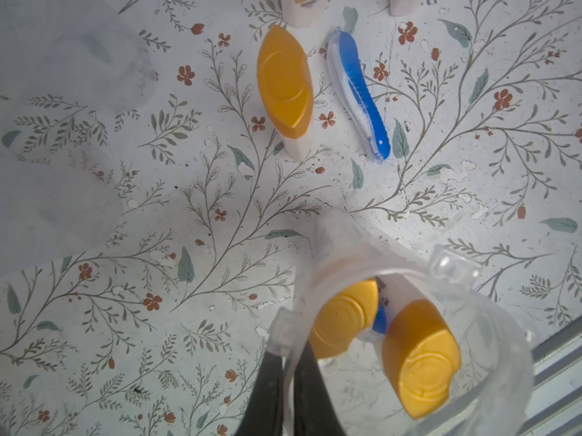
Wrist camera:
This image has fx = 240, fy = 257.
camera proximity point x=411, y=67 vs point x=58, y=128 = Point x=411, y=67.
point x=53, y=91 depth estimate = 239 mm.
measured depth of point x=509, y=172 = 206 mm.
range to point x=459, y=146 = 208 mm.
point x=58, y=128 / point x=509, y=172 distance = 419 mm.
